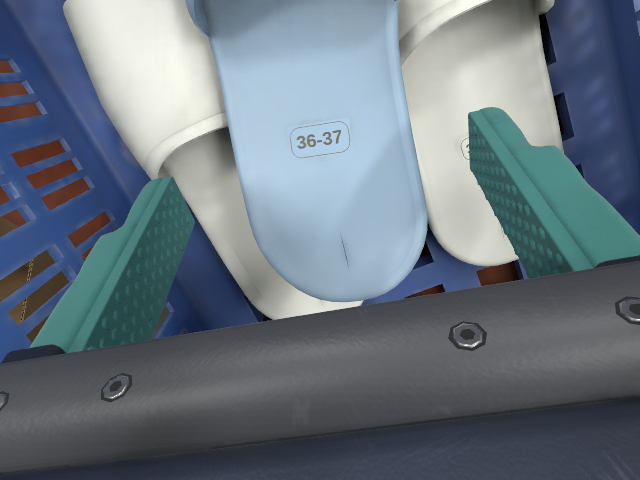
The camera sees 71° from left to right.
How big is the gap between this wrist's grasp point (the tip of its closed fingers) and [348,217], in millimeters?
41

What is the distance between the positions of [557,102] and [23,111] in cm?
31.1

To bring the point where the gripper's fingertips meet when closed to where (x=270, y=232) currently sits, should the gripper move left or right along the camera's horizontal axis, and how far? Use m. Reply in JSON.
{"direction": "left", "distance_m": 0.021}

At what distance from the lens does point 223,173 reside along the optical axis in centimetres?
25.5

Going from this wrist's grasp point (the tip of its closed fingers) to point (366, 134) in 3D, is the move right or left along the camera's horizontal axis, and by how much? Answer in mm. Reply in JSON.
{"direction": "right", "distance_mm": 19}

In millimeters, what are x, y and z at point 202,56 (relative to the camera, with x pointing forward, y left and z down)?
(195, 51, -79)

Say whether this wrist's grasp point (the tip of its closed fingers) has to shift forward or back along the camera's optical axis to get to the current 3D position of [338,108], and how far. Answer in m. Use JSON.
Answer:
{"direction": "forward", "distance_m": 0.031}

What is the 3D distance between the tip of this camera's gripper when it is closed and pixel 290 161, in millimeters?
39

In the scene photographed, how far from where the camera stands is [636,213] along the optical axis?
26.7 cm

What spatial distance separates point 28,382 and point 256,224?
0.408ft

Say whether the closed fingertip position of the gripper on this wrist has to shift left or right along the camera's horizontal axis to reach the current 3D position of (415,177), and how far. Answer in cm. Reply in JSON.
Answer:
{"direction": "right", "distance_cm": 3.8}

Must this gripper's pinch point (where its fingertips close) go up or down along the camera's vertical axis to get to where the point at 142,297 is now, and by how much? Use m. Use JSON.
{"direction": "down", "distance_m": 0.038}

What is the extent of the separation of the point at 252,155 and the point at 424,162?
0.103 metres

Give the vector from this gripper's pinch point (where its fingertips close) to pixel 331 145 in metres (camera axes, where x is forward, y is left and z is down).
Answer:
(0.033, -0.005, -0.016)

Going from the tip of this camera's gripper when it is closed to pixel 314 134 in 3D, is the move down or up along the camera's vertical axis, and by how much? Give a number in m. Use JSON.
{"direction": "up", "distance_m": 0.020}

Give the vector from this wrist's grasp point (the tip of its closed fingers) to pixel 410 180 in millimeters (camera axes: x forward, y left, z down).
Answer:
(28, -36, -1)

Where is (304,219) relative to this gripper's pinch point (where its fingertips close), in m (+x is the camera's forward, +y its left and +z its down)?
(0.040, 0.007, 0.014)

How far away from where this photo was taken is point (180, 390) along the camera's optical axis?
6.3 cm

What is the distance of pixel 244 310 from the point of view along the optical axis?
0.984 ft

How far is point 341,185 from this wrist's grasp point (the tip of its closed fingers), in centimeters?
3.6
